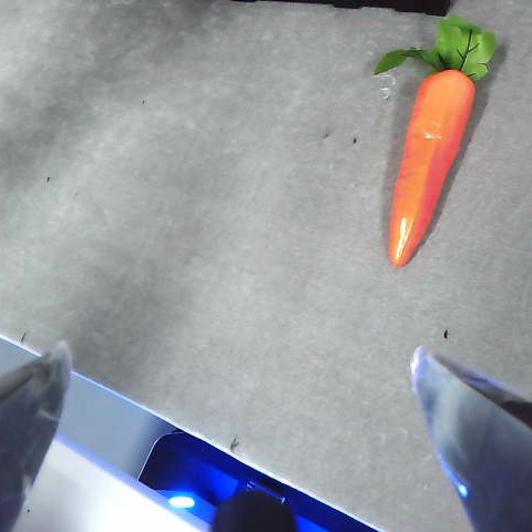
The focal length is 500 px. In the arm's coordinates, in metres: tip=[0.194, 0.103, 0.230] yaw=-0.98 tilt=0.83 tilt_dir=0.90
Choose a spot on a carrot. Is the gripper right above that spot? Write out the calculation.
Carrot: at (464, 49)
Going straight down, the gripper lands at: (346, 434)
Offset right in the picture ≈ 0.106 m
Offset up in the picture ≈ 0.255 m
Picture right, in the arm's axes = (cos(yaw), sin(yaw)) = (cos(-0.98), sin(-0.98)) = (0.557, -0.830)
Picture up, in the arm's axes = (-sin(yaw), cos(yaw)) = (0.830, 0.557)
Move = offset right × picture right + offset up × picture up = 0.106 × (0.557, -0.830) + 0.255 × (0.830, 0.557) = (0.271, 0.054) m
Target = tip + move = (0.194, 0.103) + (0.271, 0.054) = (0.465, 0.157) m
Distance to move = √(0.271² + 0.054²) = 0.276 m
Lined up (within 0.02 m)? 0.276 ≥ 0.02, so no
